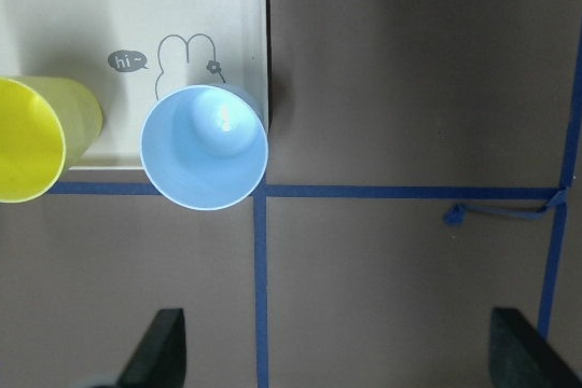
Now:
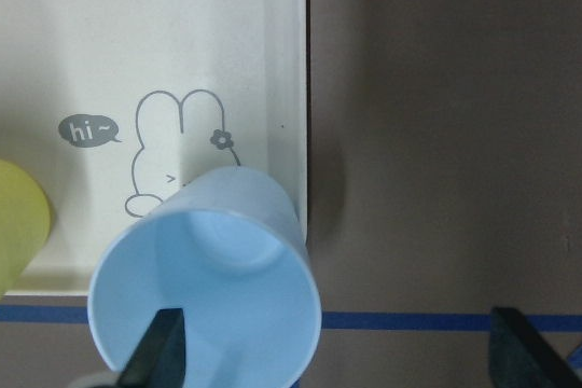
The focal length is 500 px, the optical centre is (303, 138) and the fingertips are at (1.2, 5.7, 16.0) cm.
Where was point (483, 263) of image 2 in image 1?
[386, 151]
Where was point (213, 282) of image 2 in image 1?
[208, 158]
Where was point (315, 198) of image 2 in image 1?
[274, 106]
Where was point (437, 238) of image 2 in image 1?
[354, 135]
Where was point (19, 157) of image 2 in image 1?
[83, 78]
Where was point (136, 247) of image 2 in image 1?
[162, 118]
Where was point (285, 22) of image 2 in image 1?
out of view
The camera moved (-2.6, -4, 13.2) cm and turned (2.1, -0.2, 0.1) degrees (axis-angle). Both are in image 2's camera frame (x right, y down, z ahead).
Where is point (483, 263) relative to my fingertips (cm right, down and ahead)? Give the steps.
Same point in image 1: (386, 151)
Lens distortion: small
Corrected for the turn = (386, 151) rotated by (-2.1, 0.2, -0.1) degrees = (388, 169)
Parallax in x = 388 - 483 = -95 px
Pixels from centre = 388 - 303 = 85 px
Depth = (focal length * move right - pixels from centre * move ahead) / parallax = (500 * (-2.6) - 85 * 13.2) / (-95) = (-1300 - 1122) / (-95) = -2422 / (-95) = 25.5 cm
Right of the camera = (x - centre x) * depth / focal length = (483 - 303) * 25.5 / 500 = 9.2 cm
Down from the camera = (y - centre y) * depth / focal length = (263 - 138) * 25.5 / 500 = 6.4 cm
From the fingertips = (right, down, depth) - fingertips = (9.2, 6.4, 25.5) - (1.2, 5.7, 16.0) = (8.0, 0.7, 9.5) cm
Between the fingers? no
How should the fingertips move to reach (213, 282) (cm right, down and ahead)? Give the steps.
Same point in image 1: (208, 158)
Lens distortion: small
Corrected for the turn = (208, 158) rotated by (-2.1, 0.2, -0.1) degrees = (210, 177)
Parallax in y = 177 - 282 = -105 px
Pixels from centre = 177 - 138 = 39 px
Depth = (focal length * move down - pixels from centre * move ahead) / parallax = (500 * (-4) - 39 * 13.2) / (-105) = (-2000 - 514.8) / (-105) = -2514.8 / (-105) = 24.0 cm
Right of the camera = (x - centre x) * depth / focal length = (213 - 303) * 24.0 / 500 = -4.3 cm
Down from the camera = (y - centre y) * depth / focal length = (282 - 138) * 24.0 / 500 = 6.9 cm
From the fingertips = (right, down, depth) - fingertips = (-4.3, 6.9, 24.0) - (1.2, 5.7, 16.0) = (-5.5, 1.2, 8.0) cm
Between the fingers? no
